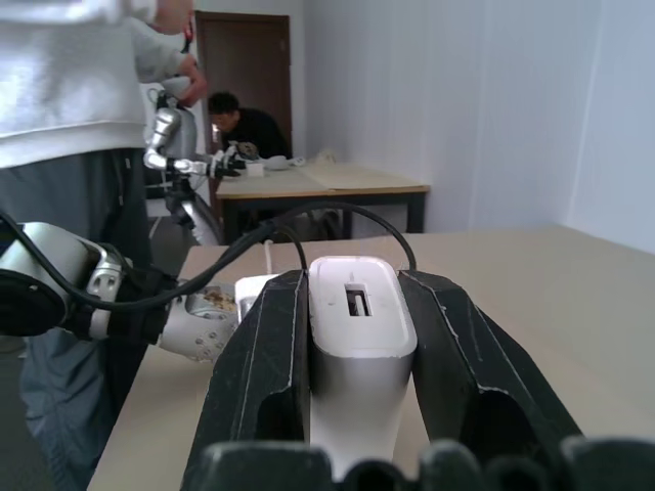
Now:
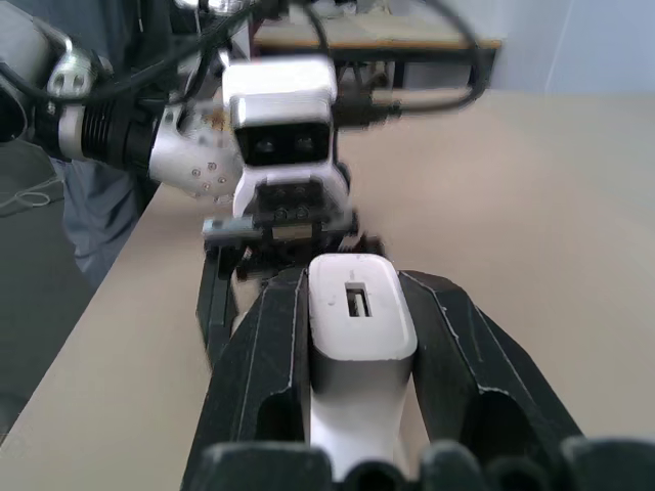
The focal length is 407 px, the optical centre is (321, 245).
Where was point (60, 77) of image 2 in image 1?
[98, 279]
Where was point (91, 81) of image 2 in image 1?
[120, 280]
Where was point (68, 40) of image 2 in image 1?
[103, 250]
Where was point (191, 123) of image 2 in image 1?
[196, 302]
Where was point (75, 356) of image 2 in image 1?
out of view
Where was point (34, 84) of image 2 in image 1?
[76, 286]
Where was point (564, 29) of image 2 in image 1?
[476, 178]
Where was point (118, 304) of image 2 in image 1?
[131, 471]
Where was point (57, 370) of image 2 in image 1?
out of view
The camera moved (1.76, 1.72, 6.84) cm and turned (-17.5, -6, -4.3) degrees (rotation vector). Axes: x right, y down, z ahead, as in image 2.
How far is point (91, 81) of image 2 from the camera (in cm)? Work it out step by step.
Same point in image 1: (120, 280)
Lens distortion: small
With the camera's turn undone = (120, 280) rotated by (17.5, 6, 4.3) degrees = (169, 142)
Parallax in x = 169 − 91 = 78 px
Pixels from centre = 169 − 321 = -152 px
Depth = (focal length × move right − pixels from centre × move ahead) ÷ parallax = (407 × 1.76 − (-152) × 6.84) ÷ 78 = (716.32 − (-1039.68)) ÷ 78 = 1756 ÷ 78 = 22.5 cm
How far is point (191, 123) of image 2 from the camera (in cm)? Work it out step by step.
Same point in image 1: (196, 302)
Lens distortion: small
With the camera's turn undone = (196, 302) rotated by (17.5, 6, 4.3) degrees = (242, 169)
Parallax in x = 242 − 191 = 51 px
Pixels from centre = 242 − 321 = -79 px
Depth = (focal length × move right − pixels from centre × move ahead) ÷ parallax = (407 × 1.76 − (-79) × 6.84) ÷ 51 = (716.32 − (-540.36)) ÷ 51 = 1256.68 ÷ 51 = 24.6 cm
